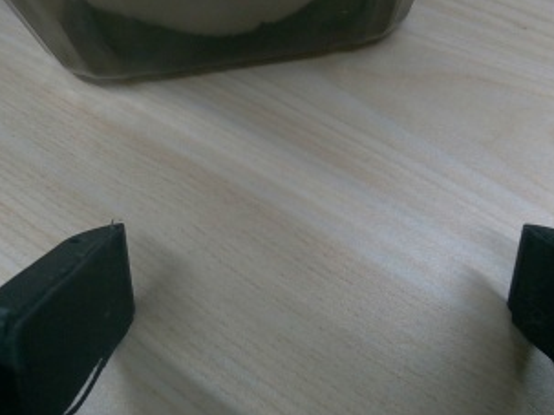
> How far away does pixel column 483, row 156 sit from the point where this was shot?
about 11.7 cm
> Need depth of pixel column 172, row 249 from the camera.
about 10.5 cm
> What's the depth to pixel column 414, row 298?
about 9.8 cm
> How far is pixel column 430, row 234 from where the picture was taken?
about 10.6 cm
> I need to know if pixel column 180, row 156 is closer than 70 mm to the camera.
nope
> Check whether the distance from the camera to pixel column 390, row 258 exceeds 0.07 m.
yep
